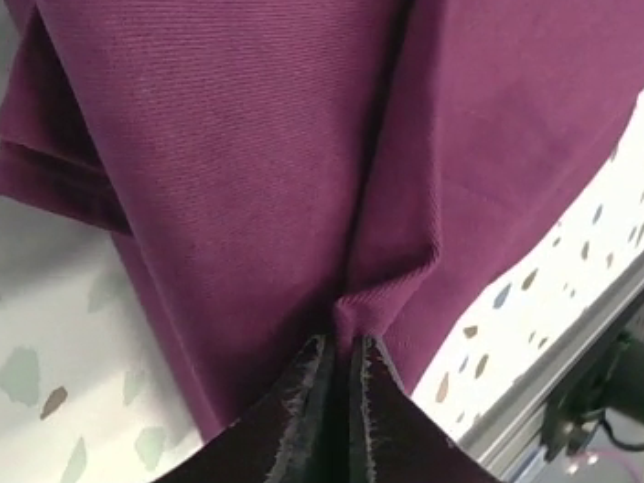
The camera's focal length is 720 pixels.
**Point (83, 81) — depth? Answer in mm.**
approximately 117 mm

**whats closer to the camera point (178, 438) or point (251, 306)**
point (251, 306)

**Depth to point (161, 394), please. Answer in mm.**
approximately 214 mm

